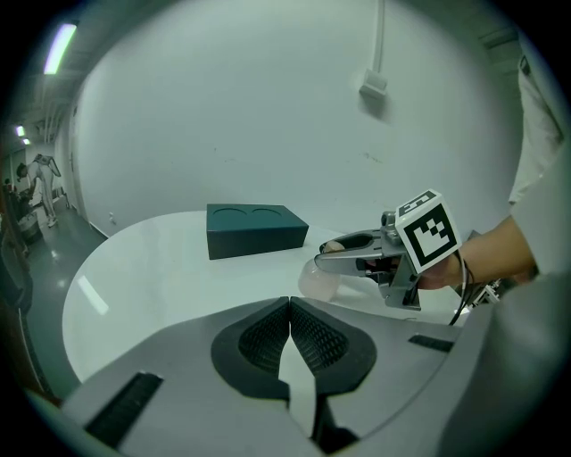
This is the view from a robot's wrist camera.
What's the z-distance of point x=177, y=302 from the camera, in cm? 16.2 centimeters.
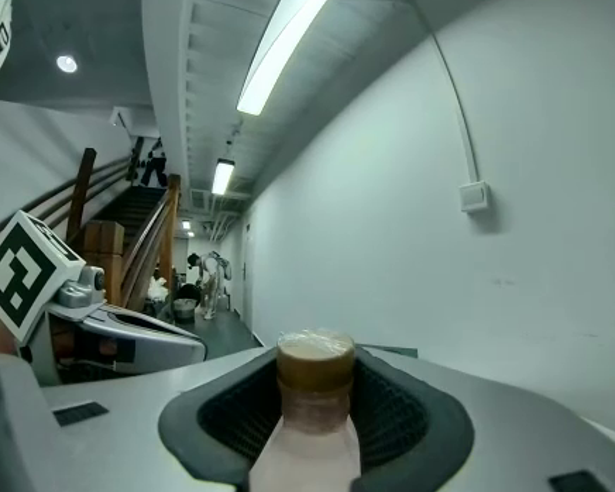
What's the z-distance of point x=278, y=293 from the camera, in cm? 229.6 centimeters.
